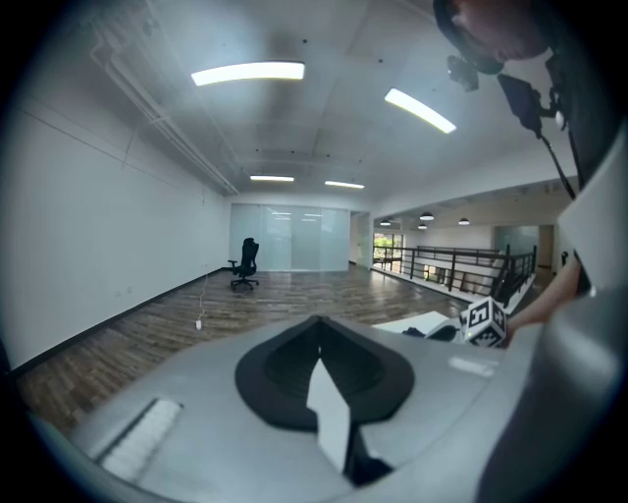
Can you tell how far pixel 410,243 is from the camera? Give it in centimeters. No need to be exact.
459 cm

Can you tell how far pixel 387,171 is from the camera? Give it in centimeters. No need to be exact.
410 cm

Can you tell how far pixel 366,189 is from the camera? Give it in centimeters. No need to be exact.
500 cm

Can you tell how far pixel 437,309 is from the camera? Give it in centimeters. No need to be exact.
188 cm

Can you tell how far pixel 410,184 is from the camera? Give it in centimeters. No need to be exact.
332 cm

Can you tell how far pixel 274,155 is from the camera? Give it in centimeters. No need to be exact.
359 cm

